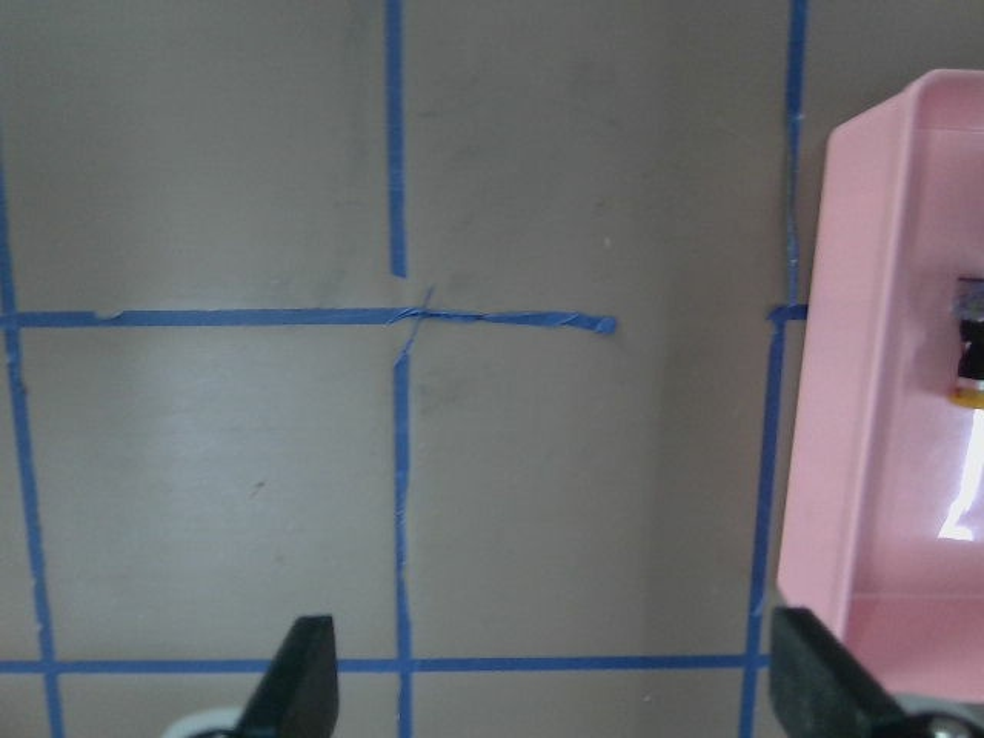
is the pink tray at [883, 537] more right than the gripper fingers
Yes

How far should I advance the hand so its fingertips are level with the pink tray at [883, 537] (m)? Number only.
0.303

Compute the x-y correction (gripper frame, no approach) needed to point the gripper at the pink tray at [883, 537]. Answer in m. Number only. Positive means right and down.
(0.240, 0.083)

